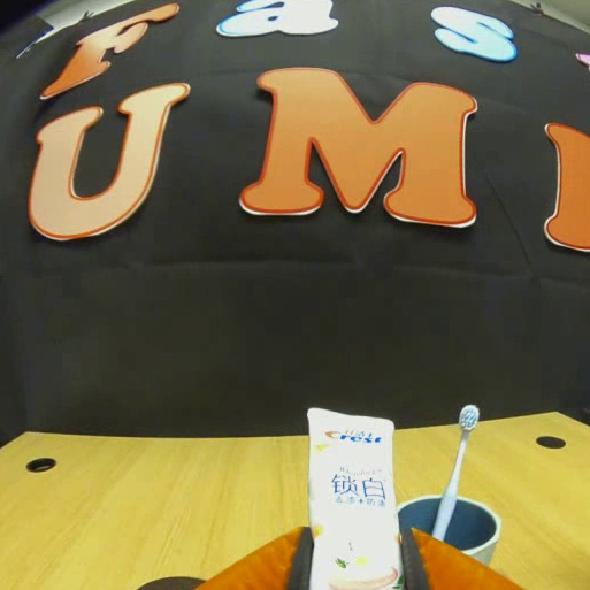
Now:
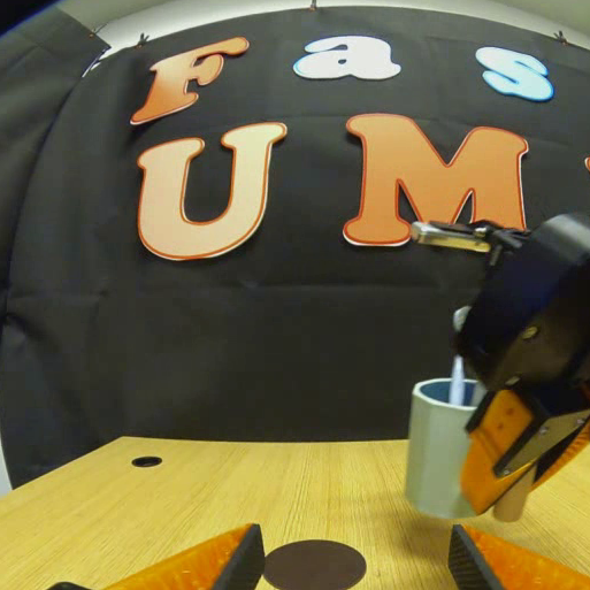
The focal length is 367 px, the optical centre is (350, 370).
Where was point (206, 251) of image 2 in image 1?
[92, 228]
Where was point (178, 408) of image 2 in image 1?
[74, 404]
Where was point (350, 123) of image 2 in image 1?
[262, 78]
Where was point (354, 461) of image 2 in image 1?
[256, 461]
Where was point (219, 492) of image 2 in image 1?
[102, 505]
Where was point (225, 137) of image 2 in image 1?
[124, 102]
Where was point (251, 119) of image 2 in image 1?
[156, 81]
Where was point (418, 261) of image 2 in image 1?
[331, 233]
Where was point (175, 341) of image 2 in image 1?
[64, 330]
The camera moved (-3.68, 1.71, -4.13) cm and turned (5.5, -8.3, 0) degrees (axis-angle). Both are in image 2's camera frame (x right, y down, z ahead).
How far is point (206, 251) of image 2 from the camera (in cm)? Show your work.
Match in image 1: (92, 228)
Lens distortion: too large to triangulate
Depth ≈ 28.4 cm
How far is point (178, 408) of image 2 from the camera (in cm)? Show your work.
Match in image 1: (74, 404)
Lens distortion: too large to triangulate
Depth ≈ 31.8 cm
